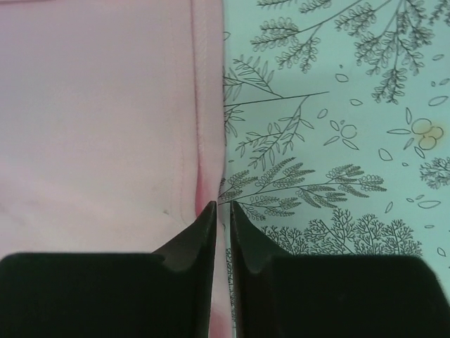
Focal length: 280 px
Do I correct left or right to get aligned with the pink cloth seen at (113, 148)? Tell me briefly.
With the gripper as reference, the pink cloth seen at (113, 148) sits to the left.
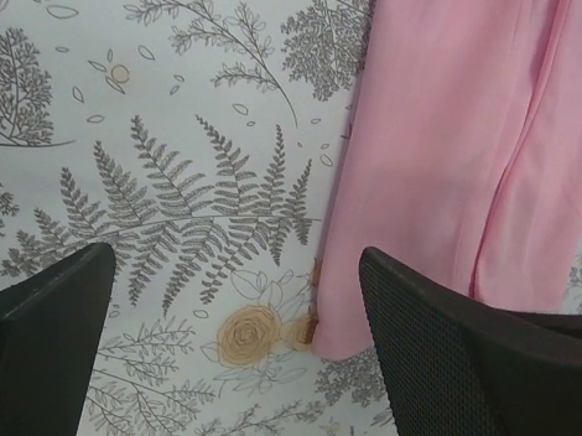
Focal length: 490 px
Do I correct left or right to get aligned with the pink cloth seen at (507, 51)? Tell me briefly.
With the gripper as reference, the pink cloth seen at (507, 51) sits to the right.
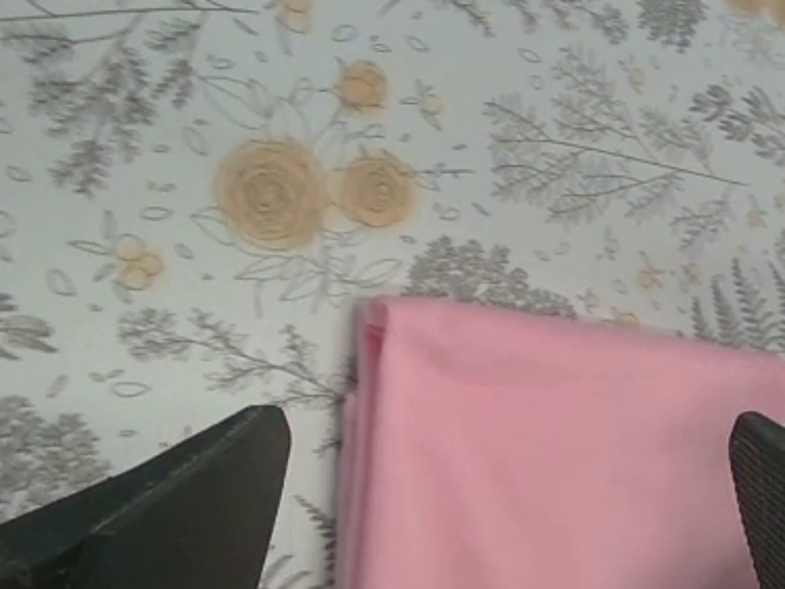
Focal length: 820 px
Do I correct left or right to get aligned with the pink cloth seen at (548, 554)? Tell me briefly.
With the gripper as reference, the pink cloth seen at (548, 554) sits to the right.
